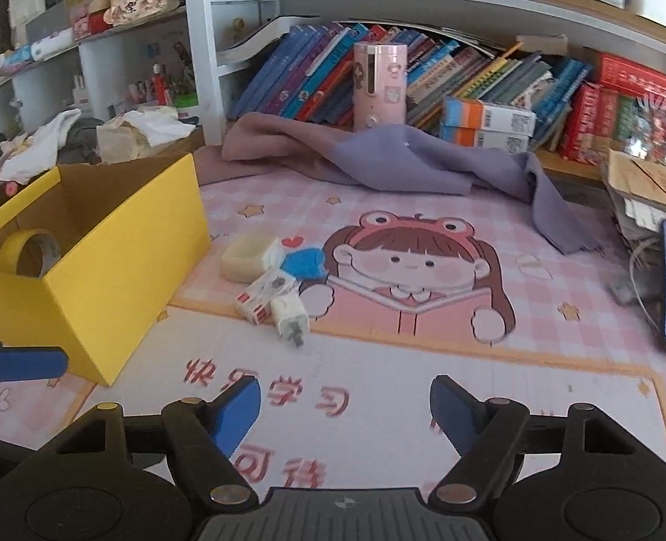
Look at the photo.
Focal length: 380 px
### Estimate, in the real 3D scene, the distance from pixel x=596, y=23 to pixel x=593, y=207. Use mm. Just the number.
335

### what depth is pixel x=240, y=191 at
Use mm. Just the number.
554

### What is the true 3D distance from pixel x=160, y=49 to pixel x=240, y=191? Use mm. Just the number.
694

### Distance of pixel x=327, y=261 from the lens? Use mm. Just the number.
410

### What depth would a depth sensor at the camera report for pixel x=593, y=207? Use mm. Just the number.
513

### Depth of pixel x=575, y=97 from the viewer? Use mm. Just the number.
510

